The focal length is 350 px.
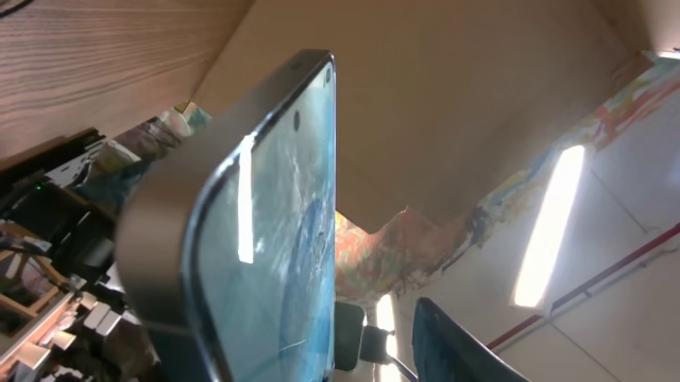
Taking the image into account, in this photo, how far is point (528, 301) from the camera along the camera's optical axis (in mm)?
2061

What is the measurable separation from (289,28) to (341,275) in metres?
2.522

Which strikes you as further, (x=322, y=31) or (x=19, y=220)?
(x=322, y=31)

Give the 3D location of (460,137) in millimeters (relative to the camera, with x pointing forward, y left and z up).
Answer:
(889, -310, 141)

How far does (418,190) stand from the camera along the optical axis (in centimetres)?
96.9

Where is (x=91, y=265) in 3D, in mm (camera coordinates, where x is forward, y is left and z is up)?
(428, 312, -93)

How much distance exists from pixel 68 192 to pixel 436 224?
0.862 m

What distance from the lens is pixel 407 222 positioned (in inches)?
106.95

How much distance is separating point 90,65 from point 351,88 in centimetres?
55.4

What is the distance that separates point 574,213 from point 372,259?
4.952 ft

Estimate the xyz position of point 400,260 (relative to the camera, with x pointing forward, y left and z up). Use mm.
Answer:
(2916, -502, -580)

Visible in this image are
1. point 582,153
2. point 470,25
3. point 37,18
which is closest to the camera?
point 37,18

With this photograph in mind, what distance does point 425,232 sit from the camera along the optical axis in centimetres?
275.4

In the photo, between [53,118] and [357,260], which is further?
[357,260]

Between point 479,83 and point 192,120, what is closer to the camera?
point 479,83

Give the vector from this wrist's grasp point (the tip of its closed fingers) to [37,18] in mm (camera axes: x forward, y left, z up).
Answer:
(199, 260, 184)

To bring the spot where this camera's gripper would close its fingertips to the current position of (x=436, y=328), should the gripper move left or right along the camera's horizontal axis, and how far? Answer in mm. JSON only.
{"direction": "right", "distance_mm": 21}

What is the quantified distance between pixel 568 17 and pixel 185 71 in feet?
2.715

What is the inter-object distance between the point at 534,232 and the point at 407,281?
1201 mm

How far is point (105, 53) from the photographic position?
415 mm

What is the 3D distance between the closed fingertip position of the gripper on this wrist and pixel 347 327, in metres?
0.151

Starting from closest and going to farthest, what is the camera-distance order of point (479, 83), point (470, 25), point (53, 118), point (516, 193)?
point (53, 118), point (470, 25), point (479, 83), point (516, 193)

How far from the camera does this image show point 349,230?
2.810 m

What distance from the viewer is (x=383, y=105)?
33.86 inches

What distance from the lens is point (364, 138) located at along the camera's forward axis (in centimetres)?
90.5

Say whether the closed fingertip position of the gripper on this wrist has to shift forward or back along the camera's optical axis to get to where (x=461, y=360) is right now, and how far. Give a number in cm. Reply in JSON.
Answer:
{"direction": "back", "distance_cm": 3.5}

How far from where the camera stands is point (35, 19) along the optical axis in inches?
11.55
